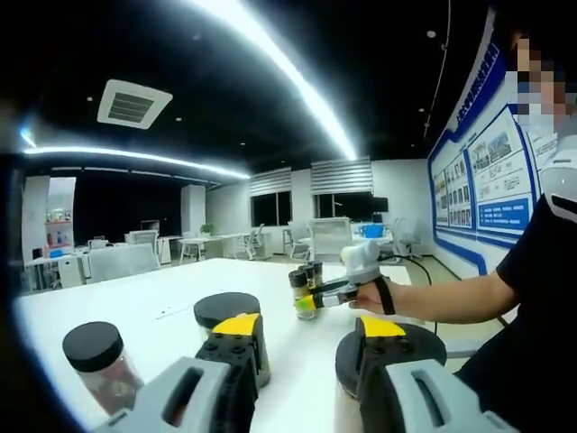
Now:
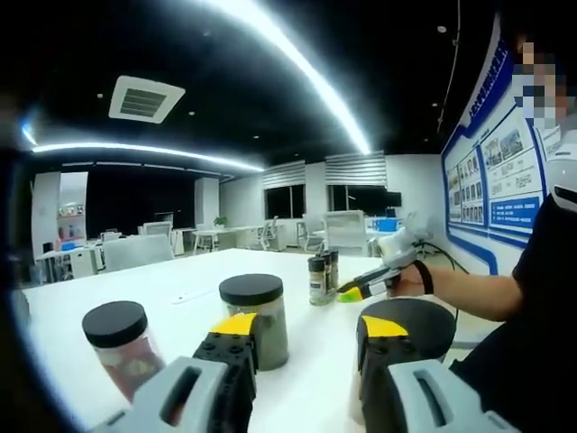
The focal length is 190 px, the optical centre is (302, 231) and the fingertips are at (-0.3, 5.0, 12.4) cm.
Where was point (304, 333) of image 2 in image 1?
[287, 351]
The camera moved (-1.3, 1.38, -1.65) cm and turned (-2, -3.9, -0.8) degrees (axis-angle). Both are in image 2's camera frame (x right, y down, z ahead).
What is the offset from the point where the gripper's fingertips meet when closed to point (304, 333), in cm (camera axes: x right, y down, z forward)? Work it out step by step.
Same point in image 1: (287, 351)
Lens distortion: too large to triangulate
Depth by eye ≈ 30.6 cm
Right of the camera ≈ 0.3 cm
Down from the camera ≈ 18.1 cm
From the fingertips = (right, down, depth) - fingertips = (0.3, 18.1, 30.6) - (-0.3, 5.0, 12.4) = (0.6, 13.1, 18.2) cm
If I closed now, would that point be between the fingertips? no
